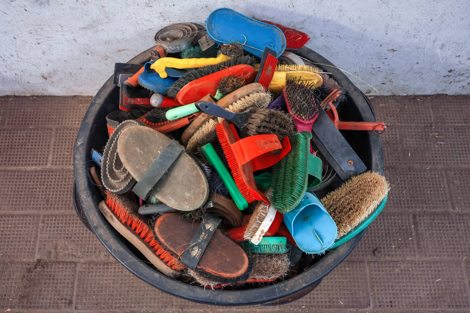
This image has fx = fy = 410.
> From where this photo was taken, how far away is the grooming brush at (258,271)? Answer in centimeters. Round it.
81
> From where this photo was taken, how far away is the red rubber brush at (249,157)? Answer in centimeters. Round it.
73
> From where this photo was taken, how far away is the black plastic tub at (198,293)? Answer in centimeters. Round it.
78
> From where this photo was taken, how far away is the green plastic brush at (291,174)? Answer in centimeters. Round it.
78
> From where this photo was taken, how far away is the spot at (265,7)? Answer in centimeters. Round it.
95
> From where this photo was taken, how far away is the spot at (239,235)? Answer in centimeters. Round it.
82
